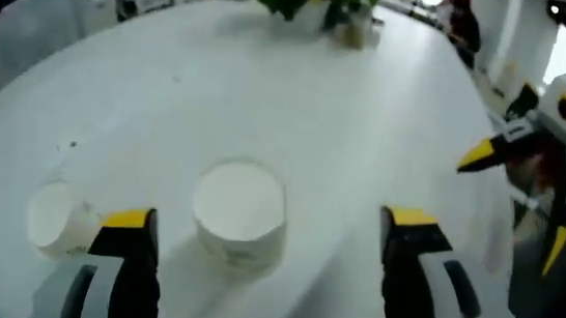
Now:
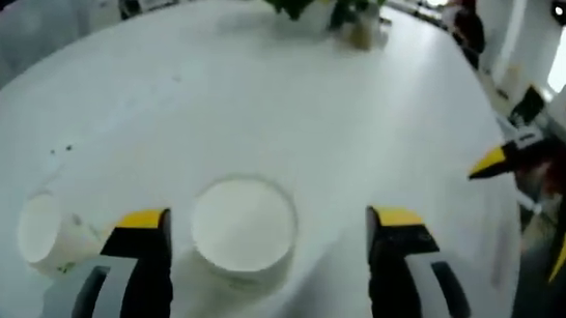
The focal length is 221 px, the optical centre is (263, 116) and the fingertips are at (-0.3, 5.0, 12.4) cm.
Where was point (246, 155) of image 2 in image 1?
[242, 150]
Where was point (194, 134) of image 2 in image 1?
[193, 130]
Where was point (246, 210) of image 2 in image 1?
[246, 191]
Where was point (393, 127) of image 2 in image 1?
[386, 125]
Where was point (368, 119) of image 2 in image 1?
[361, 116]
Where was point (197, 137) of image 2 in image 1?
[196, 133]
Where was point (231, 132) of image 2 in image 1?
[229, 128]
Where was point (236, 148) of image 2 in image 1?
[233, 143]
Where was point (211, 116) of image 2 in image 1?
[210, 113]
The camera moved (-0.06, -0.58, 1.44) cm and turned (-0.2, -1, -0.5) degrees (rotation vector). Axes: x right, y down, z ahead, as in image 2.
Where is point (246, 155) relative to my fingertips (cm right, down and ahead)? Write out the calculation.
Same point in image 1: (242, 150)
Lens distortion: small
With the camera's turn undone = (242, 150) rotated by (0.2, 1, 0.5) degrees = (246, 149)
Parallax in y = 149 - 155 = -6 px, too small to triangulate
Depth by eye ≈ 22.8 cm
Right of the camera ≈ -1.8 cm
Down from the camera ≈ 4.2 cm
Offset = (right, down, depth) - fingertips = (-1.8, 4.2, 22.8) - (-0.3, 5.0, 12.4) = (-1.5, -0.8, 10.4) cm
If I closed now, would that point be between the fingertips? no
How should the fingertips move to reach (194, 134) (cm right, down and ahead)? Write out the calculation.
Same point in image 1: (193, 130)
Lens distortion: small
With the camera's turn undone = (193, 130) rotated by (0.2, 1, 0.5) degrees = (197, 129)
Parallax in y = 129 - 134 = -5 px, too small to triangulate
Depth by eye ≈ 24.8 cm
Right of the camera ≈ -8.1 cm
Down from the camera ≈ 2.1 cm
Offset = (right, down, depth) - fingertips = (-8.1, 2.1, 24.8) - (-0.3, 5.0, 12.4) = (-7.8, -2.9, 12.4) cm
If I closed now, would that point be between the fingertips? no
